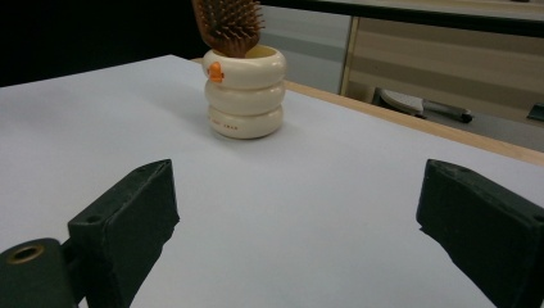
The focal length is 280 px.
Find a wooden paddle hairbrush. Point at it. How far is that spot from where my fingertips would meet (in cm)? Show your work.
Where the fingertips would meet: pixel (293, 175), depth: about 11.2 cm
Wooden paddle hairbrush: pixel (229, 22), depth: about 32.9 cm
Forward = object depth - fingertip depth = 32.9 - 11.2 = 21.7 cm
Right of the fingertips: about -5.9 cm
Down from the fingertips: about -16.5 cm
Distance = sqrt(forward^2 + right^2 + down^2) = sqrt(21.7^2 + (-5.9)^2 + (-16.5)^2) = 27.9 cm
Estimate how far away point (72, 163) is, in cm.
29.8
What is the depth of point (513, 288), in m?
0.07
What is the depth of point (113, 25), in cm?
91.0
